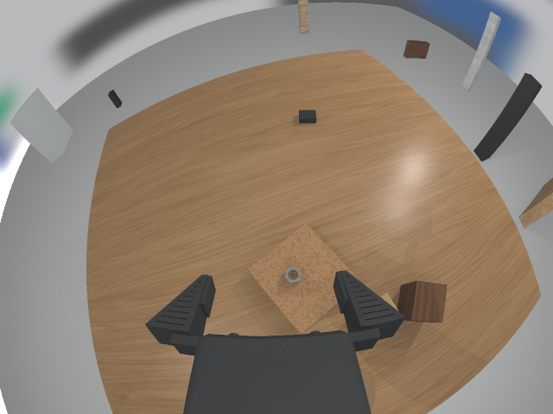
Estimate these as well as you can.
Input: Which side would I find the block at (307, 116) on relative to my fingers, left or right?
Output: Right.
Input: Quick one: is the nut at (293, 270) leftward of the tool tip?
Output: No.
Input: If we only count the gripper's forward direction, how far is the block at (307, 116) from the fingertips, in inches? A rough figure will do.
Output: 11 in.
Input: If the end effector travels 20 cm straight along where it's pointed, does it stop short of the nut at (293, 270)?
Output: No.
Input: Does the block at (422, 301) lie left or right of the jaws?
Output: Right.
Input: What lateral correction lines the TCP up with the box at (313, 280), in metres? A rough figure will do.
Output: 0.04 m to the right.
